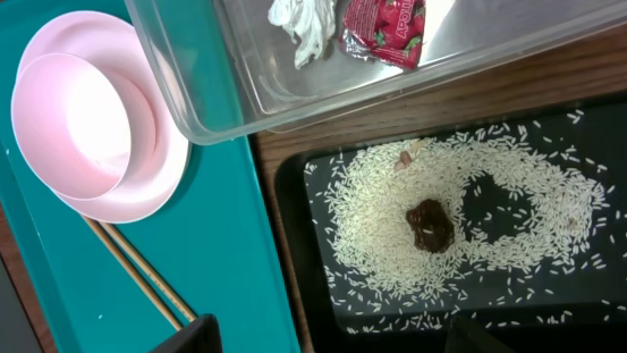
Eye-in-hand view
Prompt: Horizontal centring check: should the small pink bowl at <83, 123> move left or right, with the camera held still?
Response: right

Prompt: Suppose the fingers open to 5.9 cm. Is the small pink bowl at <83, 123> narrow enough to slip between them?
Response: no

Prompt: Up or down in the image: which way must the small pink bowl at <83, 123> move to reach the round pinkish-white plate at <86, 33>?
Response: up

